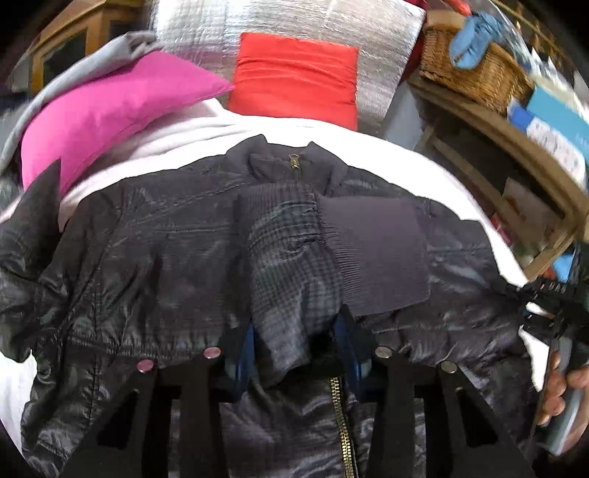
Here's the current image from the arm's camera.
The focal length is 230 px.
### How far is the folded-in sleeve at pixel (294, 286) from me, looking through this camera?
11.1 centimetres

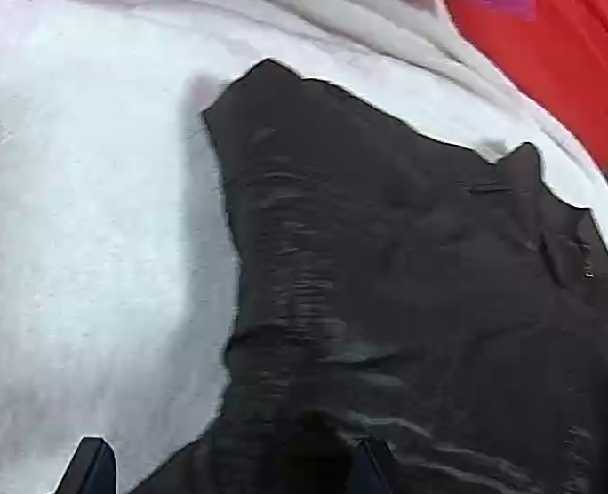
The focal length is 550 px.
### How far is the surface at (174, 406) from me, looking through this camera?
15.7 centimetres

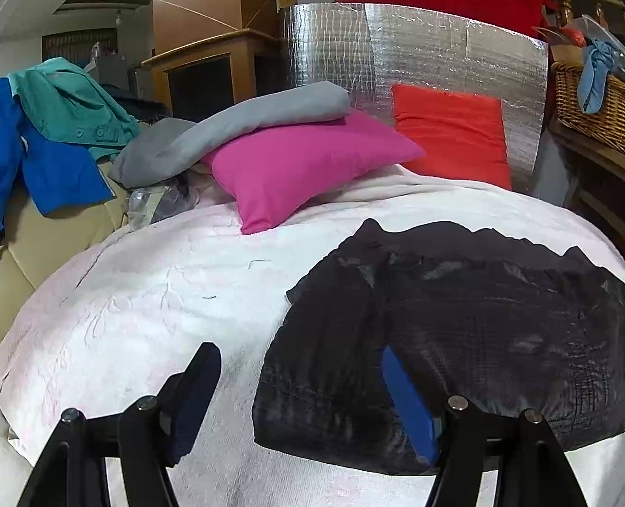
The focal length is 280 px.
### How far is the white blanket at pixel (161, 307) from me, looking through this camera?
31.1 centimetres

